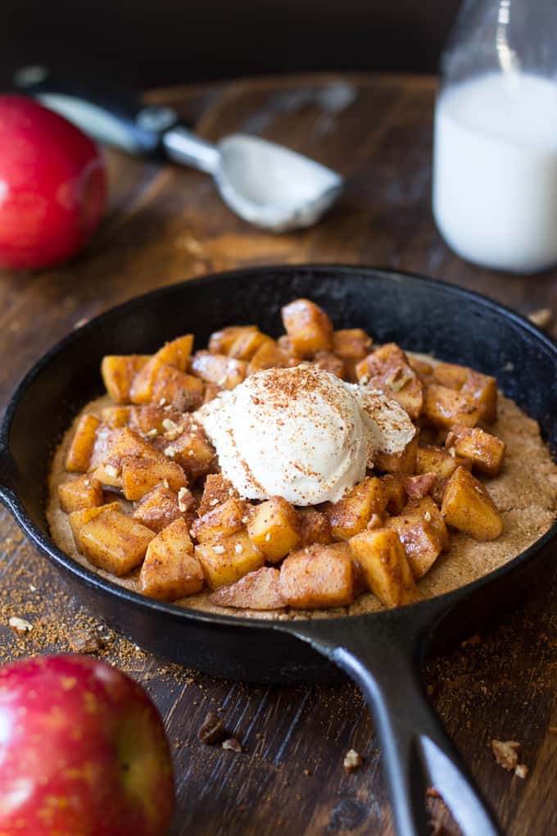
the scoop handle at x=100, y=111 camera range - 73 cm
deeper of the cooked apple chunk at x=171, y=565 and the spot at pixel x=138, y=333 - The spot at pixel x=138, y=333
shallower of the spot at pixel x=495, y=70 and the spot at pixel x=276, y=556 - The spot at pixel x=276, y=556
the scoop of ice cream at x=301, y=433 distance from lens - 49 cm
estimated 3D distance, the cooked apple chunk at x=171, y=565 to the scoop of ice cream at x=301, y=433 - 6 cm
the spot at pixel x=105, y=494 distance from viewpoint - 51 cm
range the scoop handle at x=100, y=111 to the spot at pixel x=138, y=333 - 20 cm
